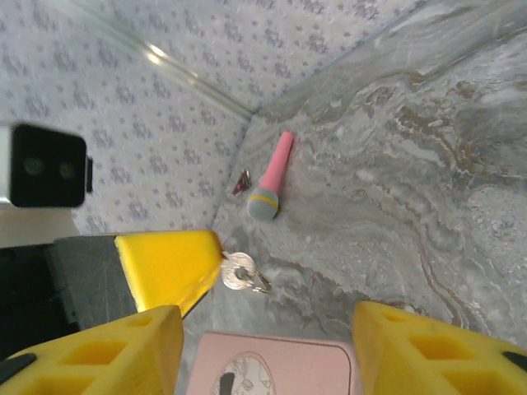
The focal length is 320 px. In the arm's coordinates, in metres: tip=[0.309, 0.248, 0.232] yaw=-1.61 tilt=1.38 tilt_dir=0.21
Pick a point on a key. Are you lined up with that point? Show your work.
Key: pixel (240, 274)
Where the gripper would land, going straight down: right of the image
Gap right in the image ≈ -0.029 m
Gap up in the image ≈ 0.034 m
Image right, in the arm's axes = (cos(yaw), sin(yaw)) = (cos(-1.61), sin(-1.61)) = (-0.039, -0.999)
Image up, in the arm's axes = (-sin(yaw), cos(yaw)) = (0.999, -0.039)
Move = gap right × image right + gap up × image up = -0.029 × (-0.039, -0.999) + 0.034 × (0.999, -0.039) = (0.035, 0.028) m
New position = tip + move = (0.309, 0.248) + (0.035, 0.028) = (0.344, 0.276) m
Distance to move = √(0.035² + 0.028²) = 0.045 m
Lined up (within 0.02 m)? 0.045 ≥ 0.02, so no
